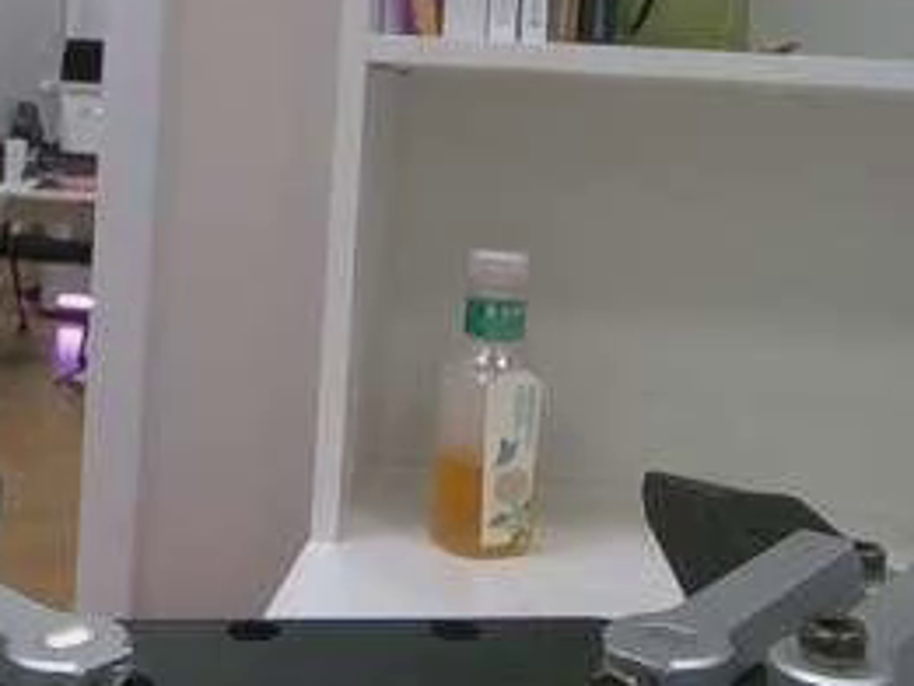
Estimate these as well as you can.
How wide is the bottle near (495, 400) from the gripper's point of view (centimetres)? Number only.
6.9
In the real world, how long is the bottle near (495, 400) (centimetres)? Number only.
20.1
